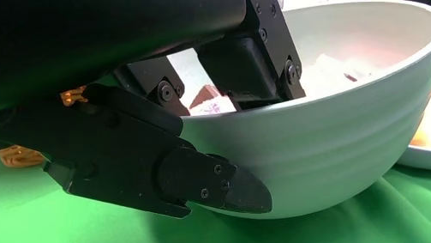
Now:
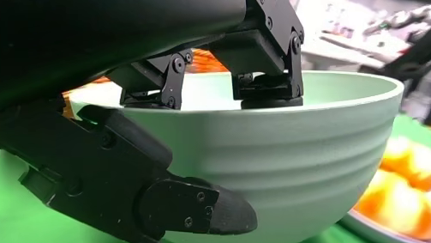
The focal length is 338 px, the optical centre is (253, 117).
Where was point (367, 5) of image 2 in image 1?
out of view
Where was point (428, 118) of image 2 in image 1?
out of view
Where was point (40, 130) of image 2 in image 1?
on the gripper
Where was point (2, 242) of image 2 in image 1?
out of view
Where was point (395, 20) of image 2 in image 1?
out of view
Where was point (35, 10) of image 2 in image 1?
on the gripper
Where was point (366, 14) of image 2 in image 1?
out of view
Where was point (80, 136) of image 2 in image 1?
on the gripper
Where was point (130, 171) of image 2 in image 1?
on the gripper
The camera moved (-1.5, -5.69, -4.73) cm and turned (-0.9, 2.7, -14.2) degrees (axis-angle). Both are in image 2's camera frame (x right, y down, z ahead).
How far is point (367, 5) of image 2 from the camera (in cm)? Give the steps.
Match in image 1: out of view, so can't triangulate
Depth by eye ≈ 512.6 cm
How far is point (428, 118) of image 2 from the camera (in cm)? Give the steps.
Match in image 1: out of view, so can't triangulate
Depth by eye ≈ 287.9 cm
